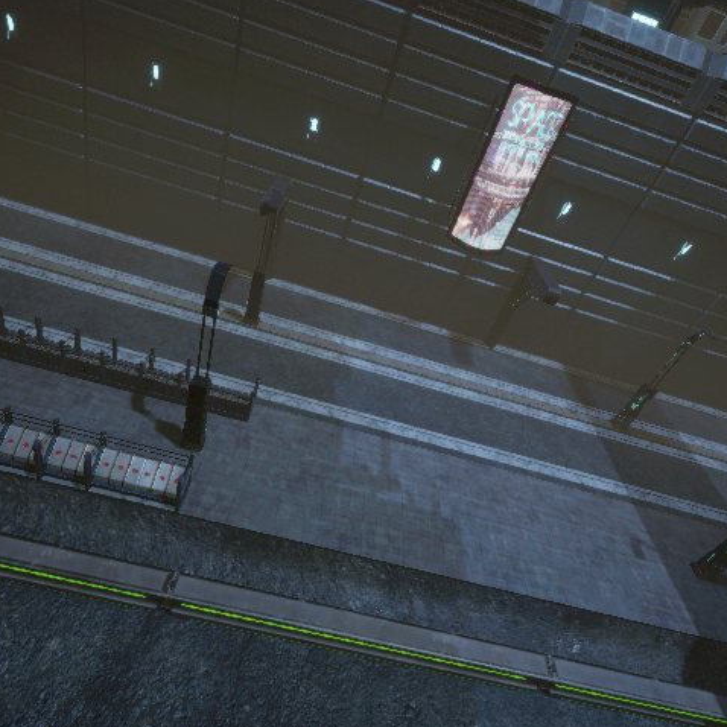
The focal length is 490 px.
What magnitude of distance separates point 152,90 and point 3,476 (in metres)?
16.5

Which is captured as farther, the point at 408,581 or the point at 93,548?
the point at 408,581

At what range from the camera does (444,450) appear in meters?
17.8

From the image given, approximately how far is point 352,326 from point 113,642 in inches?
620

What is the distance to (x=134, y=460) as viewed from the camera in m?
12.6

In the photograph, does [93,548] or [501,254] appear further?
[501,254]

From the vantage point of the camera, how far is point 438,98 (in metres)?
20.0

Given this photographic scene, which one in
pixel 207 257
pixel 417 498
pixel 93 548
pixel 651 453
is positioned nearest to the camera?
pixel 93 548

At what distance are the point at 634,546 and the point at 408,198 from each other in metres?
16.4

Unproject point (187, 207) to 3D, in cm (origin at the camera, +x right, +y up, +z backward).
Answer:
(-829, 729, -2301)

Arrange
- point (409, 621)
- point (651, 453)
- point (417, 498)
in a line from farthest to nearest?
point (651, 453)
point (417, 498)
point (409, 621)

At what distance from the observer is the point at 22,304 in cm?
1726

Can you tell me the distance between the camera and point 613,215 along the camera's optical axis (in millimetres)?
22416

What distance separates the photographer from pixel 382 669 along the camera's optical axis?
39.2 ft

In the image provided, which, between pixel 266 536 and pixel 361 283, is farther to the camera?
pixel 361 283

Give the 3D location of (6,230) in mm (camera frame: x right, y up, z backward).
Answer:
(-15428, 5709, -20856)

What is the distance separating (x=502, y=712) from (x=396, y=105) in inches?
825

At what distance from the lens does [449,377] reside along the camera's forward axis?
22.0 m

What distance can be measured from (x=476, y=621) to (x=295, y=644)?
517 cm

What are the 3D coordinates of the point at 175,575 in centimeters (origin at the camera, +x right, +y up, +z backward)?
(-458, -519, -1152)

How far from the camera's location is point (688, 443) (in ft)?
78.1

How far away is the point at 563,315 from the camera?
82.0 feet

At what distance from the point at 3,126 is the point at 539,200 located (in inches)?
932
